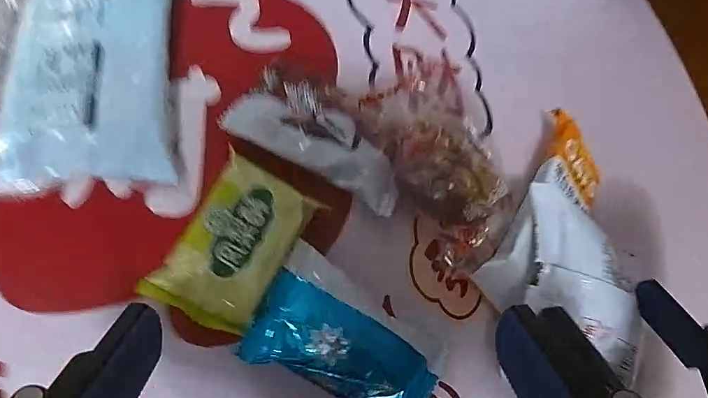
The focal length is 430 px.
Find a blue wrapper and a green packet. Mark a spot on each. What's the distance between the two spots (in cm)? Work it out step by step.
Blue wrapper: pixel (309, 330), depth ≈ 14.8 cm
Green packet: pixel (235, 246), depth ≈ 15.5 cm
Difference across the image ≈ 4.0 cm
Depth difference = 15.5 - 14.8 = 0.7 cm
Straight-line distance = sqrt(difference across the image^2 + depth difference^2) = sqrt(4.0^2 + 0.7^2) = 4.1 cm
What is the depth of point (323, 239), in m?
0.18
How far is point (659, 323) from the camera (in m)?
0.15
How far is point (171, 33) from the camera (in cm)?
20.2
